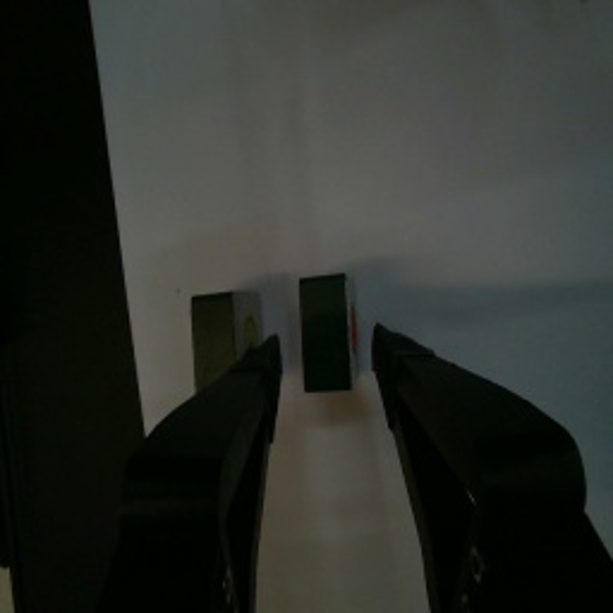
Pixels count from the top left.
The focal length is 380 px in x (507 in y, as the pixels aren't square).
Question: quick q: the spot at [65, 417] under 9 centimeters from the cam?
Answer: no

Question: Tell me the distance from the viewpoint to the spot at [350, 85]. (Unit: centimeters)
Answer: Around 18.6 centimeters.

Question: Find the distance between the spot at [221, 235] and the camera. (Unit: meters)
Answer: Maybe 0.199 meters.

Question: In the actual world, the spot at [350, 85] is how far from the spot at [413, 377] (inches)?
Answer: The distance is about 5.0 inches.

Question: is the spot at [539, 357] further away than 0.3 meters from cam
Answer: no

